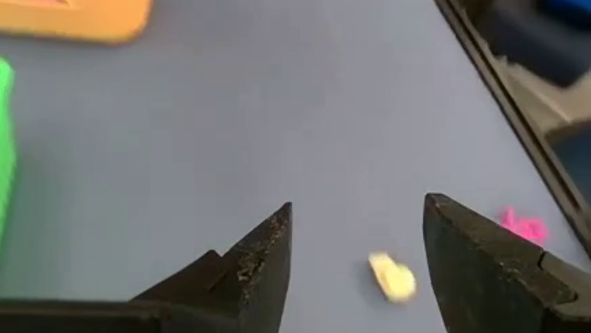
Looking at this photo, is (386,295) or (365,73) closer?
(386,295)

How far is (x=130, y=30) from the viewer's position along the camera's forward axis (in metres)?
0.274

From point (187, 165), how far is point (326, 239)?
85mm

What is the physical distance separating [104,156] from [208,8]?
0.138m

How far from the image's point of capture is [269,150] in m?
0.257

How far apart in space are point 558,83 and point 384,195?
912mm

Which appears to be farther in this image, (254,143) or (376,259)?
(254,143)

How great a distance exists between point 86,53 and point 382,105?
0.625ft

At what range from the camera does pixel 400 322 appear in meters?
0.215

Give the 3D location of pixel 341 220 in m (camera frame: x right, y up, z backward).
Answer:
(0.025, -0.029, -0.240)

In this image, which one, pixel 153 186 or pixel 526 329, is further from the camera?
pixel 153 186

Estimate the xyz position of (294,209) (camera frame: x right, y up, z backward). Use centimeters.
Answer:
(-0.1, -2.3, -23.9)

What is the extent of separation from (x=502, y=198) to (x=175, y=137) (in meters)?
0.198

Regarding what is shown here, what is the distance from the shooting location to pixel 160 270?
21.0 centimetres

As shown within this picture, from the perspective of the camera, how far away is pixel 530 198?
0.270 meters

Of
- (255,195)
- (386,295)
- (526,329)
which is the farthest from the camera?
(255,195)

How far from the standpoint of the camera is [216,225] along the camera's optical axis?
22.7cm

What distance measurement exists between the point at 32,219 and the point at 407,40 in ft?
0.892

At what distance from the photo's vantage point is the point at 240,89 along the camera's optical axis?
278 millimetres

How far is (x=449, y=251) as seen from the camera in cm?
8.7

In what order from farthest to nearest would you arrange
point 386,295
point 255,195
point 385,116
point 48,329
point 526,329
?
point 385,116
point 255,195
point 386,295
point 526,329
point 48,329

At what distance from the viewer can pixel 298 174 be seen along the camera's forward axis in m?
0.251

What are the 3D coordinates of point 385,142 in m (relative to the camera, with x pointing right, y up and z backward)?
(0.056, 0.015, -0.275)
